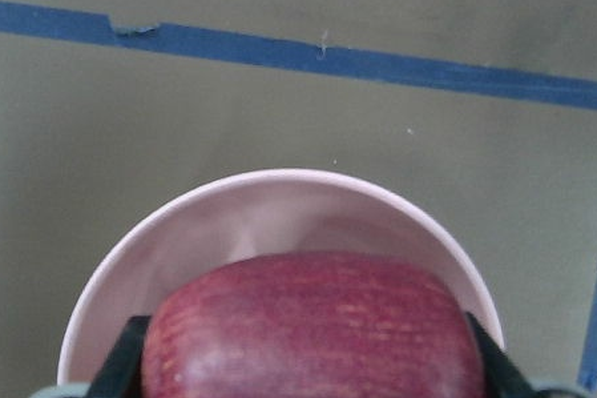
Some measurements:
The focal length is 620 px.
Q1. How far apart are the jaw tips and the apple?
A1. It's 4.6 cm.

